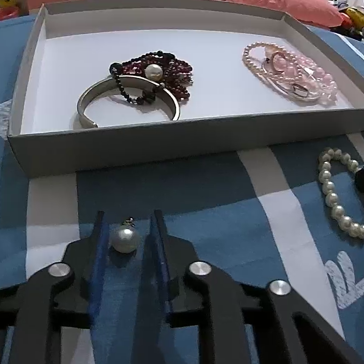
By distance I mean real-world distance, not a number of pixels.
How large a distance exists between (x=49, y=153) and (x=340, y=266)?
0.602ft

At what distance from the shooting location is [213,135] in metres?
0.15

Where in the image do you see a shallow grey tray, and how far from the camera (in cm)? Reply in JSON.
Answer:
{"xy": [53, 149], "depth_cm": 11.8}

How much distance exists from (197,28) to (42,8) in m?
0.18

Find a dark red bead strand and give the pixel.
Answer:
(164, 68)

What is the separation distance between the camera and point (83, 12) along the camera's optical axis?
22.7cm

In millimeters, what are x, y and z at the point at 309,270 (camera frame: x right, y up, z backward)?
(76, -52, -135)

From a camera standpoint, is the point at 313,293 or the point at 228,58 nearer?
the point at 313,293

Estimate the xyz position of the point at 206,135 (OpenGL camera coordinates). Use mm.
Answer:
(14, 25, -145)

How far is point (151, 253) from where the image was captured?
126mm

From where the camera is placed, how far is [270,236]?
0.14 m

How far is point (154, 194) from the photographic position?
0.474 feet

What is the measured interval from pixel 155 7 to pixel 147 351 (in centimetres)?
31.4

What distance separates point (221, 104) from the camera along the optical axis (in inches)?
7.84

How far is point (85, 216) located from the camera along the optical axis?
129 mm

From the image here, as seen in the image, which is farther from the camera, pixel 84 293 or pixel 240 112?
pixel 240 112

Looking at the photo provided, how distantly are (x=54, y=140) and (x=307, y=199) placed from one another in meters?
0.16

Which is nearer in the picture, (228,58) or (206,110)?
(206,110)

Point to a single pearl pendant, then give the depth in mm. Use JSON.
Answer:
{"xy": [125, 239], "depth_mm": 119}

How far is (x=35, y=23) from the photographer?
0.577 ft

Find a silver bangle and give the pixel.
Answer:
(86, 98)
